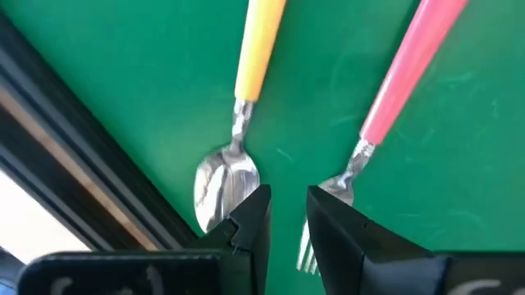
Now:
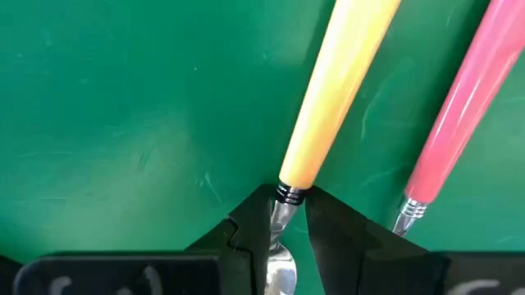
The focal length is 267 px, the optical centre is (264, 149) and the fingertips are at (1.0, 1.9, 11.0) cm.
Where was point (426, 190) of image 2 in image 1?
[374, 135]
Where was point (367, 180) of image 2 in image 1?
[336, 121]
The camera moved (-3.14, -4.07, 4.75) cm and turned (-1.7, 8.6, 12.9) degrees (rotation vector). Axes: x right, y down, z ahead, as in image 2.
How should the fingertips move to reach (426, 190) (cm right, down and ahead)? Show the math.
In image 1: (374, 135)
Lens distortion: small
With the camera's turn undone = (374, 135) rotated by (1.7, -8.6, -12.9) degrees = (324, 109)
Disparity in x = 324 - 426 = -102 px
Pixels from centre = 324 - 264 = 60 px
Depth = (focal length * move right - pixels from centre * move ahead) / disparity = (267 * (-3.14) - 60 * 4.75) / (-102) = (-838.38 - 285) / (-102) = -1123.38 / (-102) = 11.0 cm
Right of the camera = (x - centre x) * depth / focal length = (426 - 264) * 11.0 / 267 = 6.7 cm
Down from the camera = (y - centre y) * depth / focal length = (190 - 149) * 11.0 / 267 = 1.7 cm
From the fingertips = (right, down, depth) - fingertips = (6.7, 1.7, 11.0) - (1.0, 1.9, 11.0) = (5.7, -0.2, 0.0) cm
Between the fingers? no
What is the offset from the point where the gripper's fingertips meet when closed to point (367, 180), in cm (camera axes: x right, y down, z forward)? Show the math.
In image 1: (336, 121)
Lens distortion: small
With the camera's turn undone = (336, 121) rotated by (1.7, -8.6, -12.9) degrees = (286, 103)
Disparity in x = 286 - 367 = -81 px
Pixels from centre = 286 - 264 = 22 px
Depth = (focal length * move right - pixels from centre * move ahead) / disparity = (267 * (-3.14) - 22 * 4.75) / (-81) = (-838.38 - 104.5) / (-81) = -942.88 / (-81) = 11.6 cm
Right of the camera = (x - centre x) * depth / focal length = (367 - 264) * 11.6 / 267 = 4.5 cm
Down from the camera = (y - centre y) * depth / focal length = (180 - 149) * 11.6 / 267 = 1.3 cm
From the fingertips = (right, down, depth) - fingertips = (4.5, 1.3, 11.6) - (1.0, 1.9, 11.0) = (3.5, -0.6, 0.6) cm
Between the fingers? maybe
